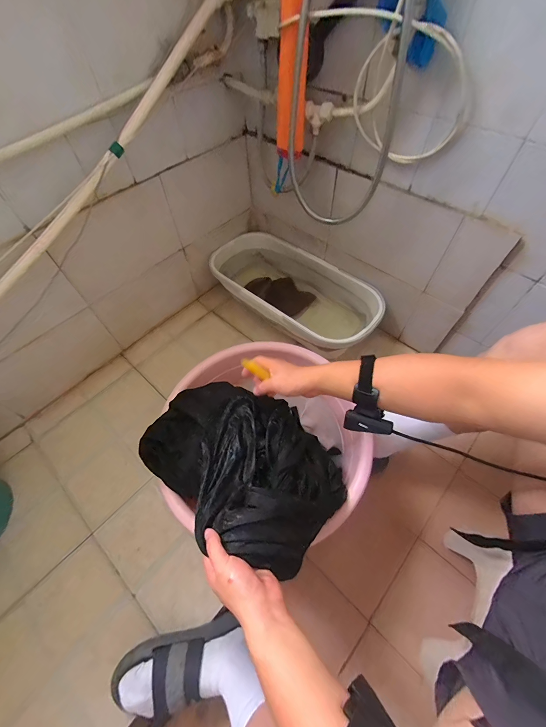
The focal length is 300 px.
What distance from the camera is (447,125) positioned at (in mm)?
515

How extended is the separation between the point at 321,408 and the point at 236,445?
0.878 ft

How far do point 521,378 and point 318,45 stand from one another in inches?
27.09

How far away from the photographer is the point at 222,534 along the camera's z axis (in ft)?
1.301

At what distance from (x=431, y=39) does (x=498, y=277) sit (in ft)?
1.383

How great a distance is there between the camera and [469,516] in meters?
0.675

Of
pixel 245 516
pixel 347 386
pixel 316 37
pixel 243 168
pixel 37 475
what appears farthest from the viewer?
pixel 243 168

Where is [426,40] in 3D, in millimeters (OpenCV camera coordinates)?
(225, -472, 437)

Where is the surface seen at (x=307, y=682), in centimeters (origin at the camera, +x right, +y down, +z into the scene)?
(3.2, 29.5, 27.6)

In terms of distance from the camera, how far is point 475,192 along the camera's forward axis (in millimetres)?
568

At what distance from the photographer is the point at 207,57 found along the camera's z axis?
0.616 meters

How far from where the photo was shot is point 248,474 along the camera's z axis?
473 millimetres

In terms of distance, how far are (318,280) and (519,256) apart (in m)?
0.499

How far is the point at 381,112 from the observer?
0.529 metres

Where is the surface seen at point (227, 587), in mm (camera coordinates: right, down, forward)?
(-51, 253, 337)

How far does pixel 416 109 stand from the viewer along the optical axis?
52.4 centimetres

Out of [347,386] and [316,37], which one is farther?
[316,37]

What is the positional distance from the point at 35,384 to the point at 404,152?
3.385 feet

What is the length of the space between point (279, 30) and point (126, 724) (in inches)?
47.82

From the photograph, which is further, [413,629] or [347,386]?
[413,629]

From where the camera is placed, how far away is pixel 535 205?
19.43 inches

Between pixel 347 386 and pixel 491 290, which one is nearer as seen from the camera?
pixel 347 386

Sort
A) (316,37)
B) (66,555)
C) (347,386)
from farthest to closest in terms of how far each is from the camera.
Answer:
(66,555)
(316,37)
(347,386)
